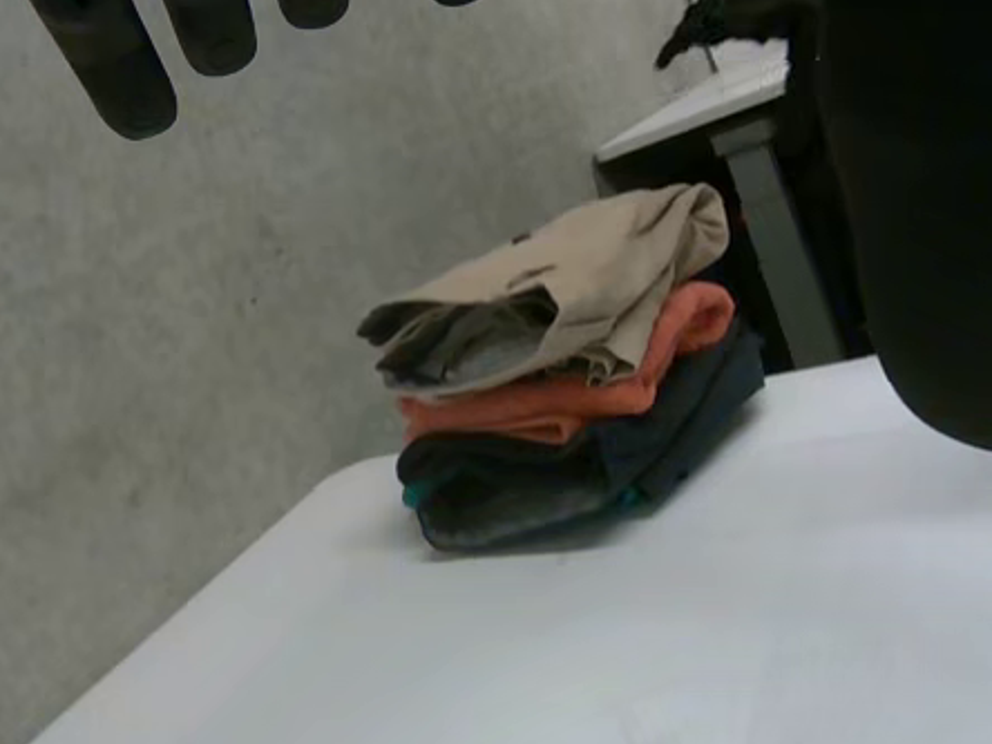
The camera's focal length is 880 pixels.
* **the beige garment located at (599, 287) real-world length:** 278 mm.
